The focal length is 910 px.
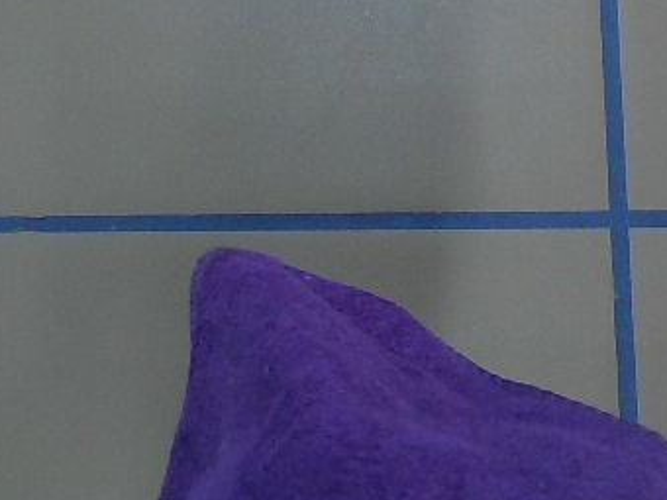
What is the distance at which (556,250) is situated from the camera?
1.700 feet

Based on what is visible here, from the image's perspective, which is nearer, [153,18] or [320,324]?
[320,324]

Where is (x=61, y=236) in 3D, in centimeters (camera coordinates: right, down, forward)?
(-16.1, -0.8, 53.2)

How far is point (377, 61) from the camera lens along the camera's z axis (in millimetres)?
535

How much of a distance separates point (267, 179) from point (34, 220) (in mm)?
142

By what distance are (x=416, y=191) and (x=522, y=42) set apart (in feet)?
0.36

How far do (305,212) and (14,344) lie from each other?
0.19m

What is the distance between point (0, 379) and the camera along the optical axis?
524 millimetres

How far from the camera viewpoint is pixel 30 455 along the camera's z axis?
0.52 metres

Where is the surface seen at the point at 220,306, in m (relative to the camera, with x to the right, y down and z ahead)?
(-0.028, 0.014, 0.225)

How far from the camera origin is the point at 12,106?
54.3cm

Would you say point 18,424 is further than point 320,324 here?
Yes

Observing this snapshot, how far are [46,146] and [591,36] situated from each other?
0.33 meters

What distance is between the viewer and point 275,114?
0.53 metres

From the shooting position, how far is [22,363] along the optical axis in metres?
0.53

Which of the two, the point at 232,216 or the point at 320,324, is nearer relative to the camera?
the point at 320,324

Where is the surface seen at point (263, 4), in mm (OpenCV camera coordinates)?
(-42, -149, 543)

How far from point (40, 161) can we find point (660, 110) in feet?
1.20

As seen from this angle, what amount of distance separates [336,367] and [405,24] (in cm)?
38.6

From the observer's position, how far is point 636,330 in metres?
0.51

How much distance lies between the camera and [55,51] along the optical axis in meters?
0.55
